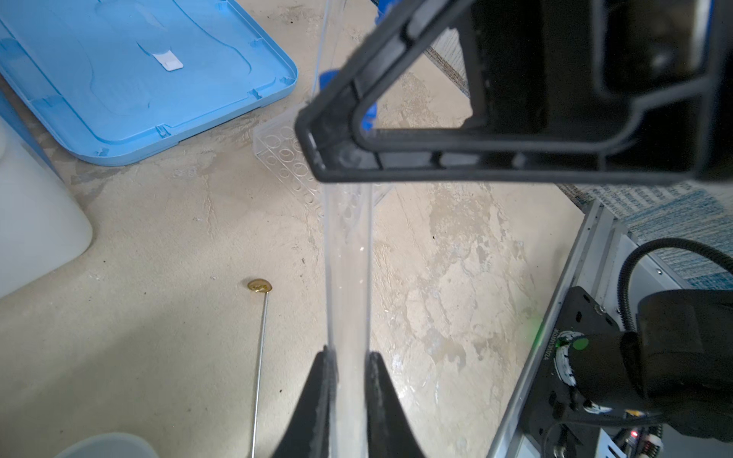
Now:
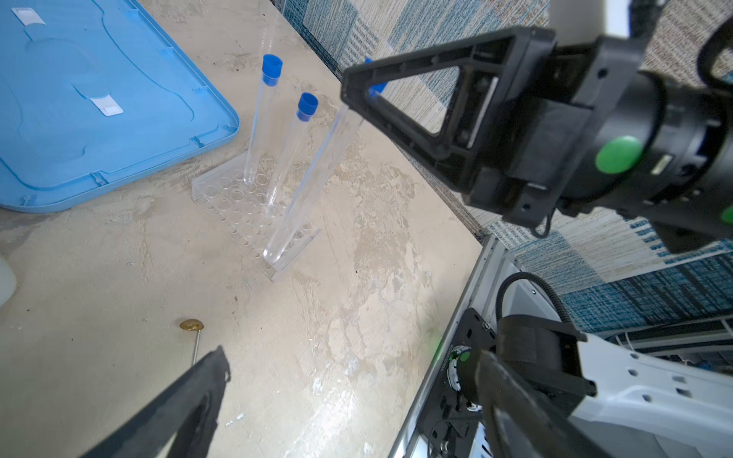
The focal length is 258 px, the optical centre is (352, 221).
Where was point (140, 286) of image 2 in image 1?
[207, 242]
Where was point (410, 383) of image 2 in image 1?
[507, 371]
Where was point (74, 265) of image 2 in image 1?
[144, 218]
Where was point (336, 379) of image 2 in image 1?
[419, 358]
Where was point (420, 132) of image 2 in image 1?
moved
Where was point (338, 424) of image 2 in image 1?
[425, 411]
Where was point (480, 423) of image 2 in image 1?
[602, 429]
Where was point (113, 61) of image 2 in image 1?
[173, 18]
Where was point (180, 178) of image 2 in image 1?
[240, 133]
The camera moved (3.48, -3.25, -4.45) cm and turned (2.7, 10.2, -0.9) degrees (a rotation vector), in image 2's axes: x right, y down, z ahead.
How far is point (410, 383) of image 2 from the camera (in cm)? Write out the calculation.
Same point in image 1: (507, 371)
Lens distortion: small, but non-square pixels can throw off triangulation
Depth by eye ≈ 32.3 cm
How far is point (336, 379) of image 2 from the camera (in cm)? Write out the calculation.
Same point in image 1: (419, 358)
Lens distortion: small, but non-square pixels can throw off triangulation
Depth by eye ≈ 28.6 cm
